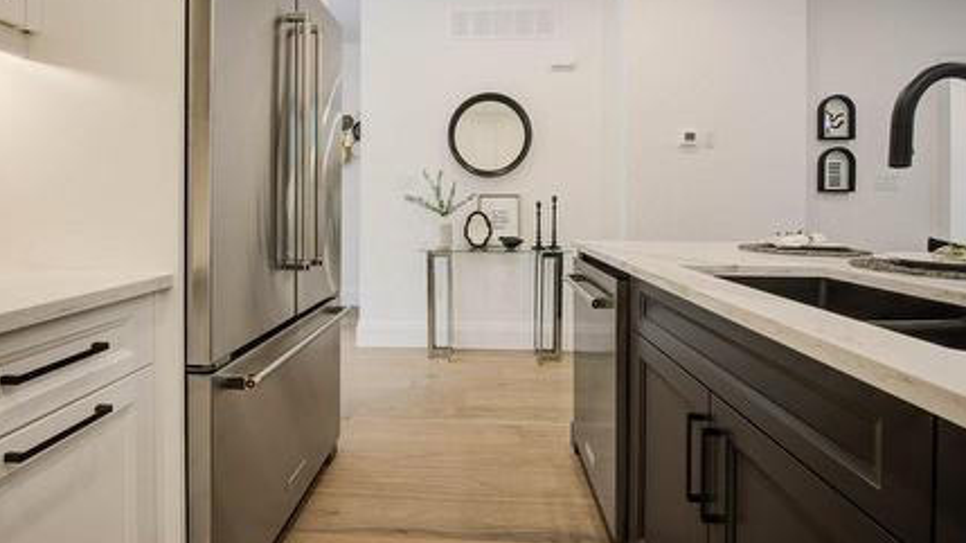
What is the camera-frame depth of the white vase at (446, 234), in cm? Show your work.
Edge pixels: (446, 218), (445, 250)
Actual size parallel to the image plane ≈ 23.7 cm
Size in the image = √((446 − 445)² + (250 − 218)²) = 32 px
Focal length ≈ 540 px
Distance from the camera = focal length × actual size / size in the image = 540 × 23.7 / 32 = 399.9 cm
